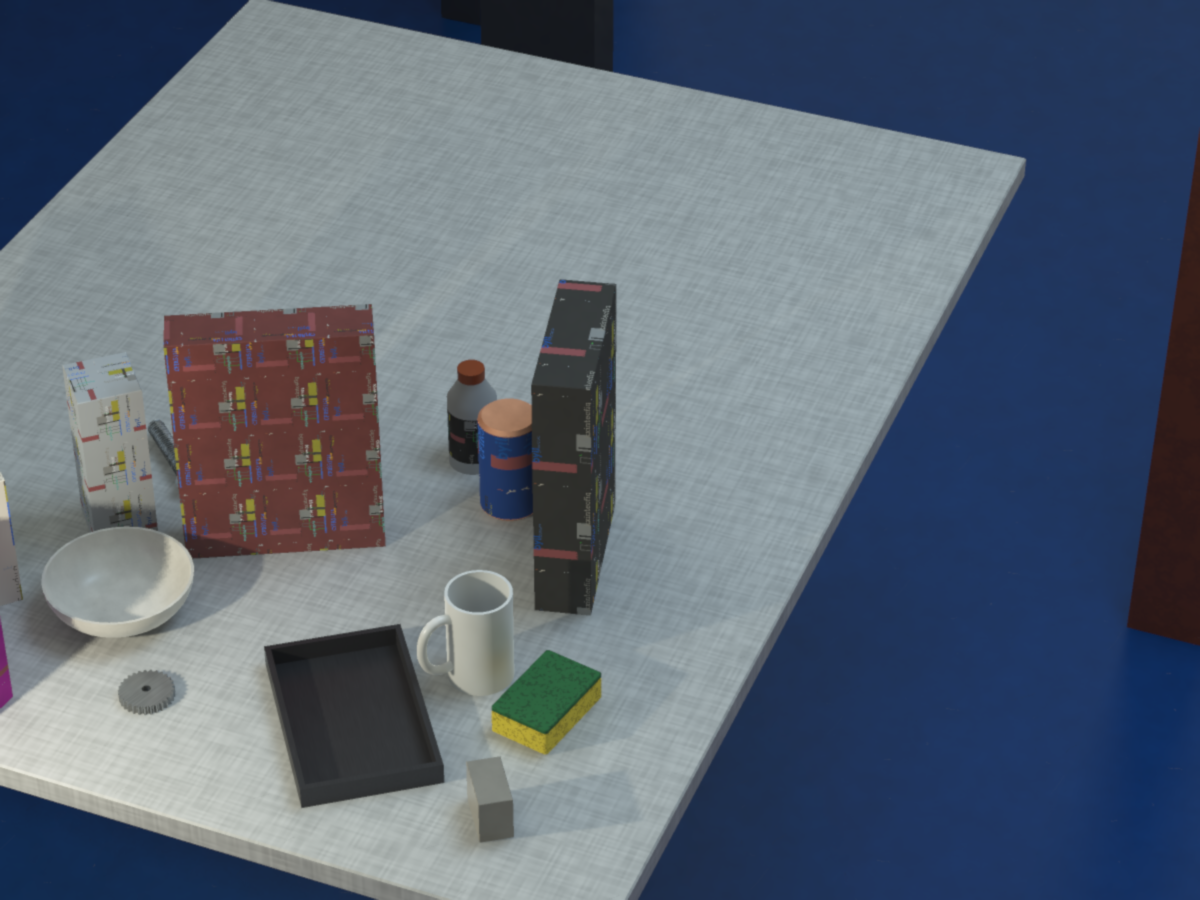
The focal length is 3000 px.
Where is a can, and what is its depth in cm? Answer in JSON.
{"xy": [506, 459], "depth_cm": 317.9}
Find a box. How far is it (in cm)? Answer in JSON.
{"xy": [110, 443], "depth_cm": 312.0}
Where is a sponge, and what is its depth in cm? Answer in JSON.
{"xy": [546, 702], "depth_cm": 295.9}
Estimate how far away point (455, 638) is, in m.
2.982
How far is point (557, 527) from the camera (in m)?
3.046
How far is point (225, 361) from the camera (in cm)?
303.1
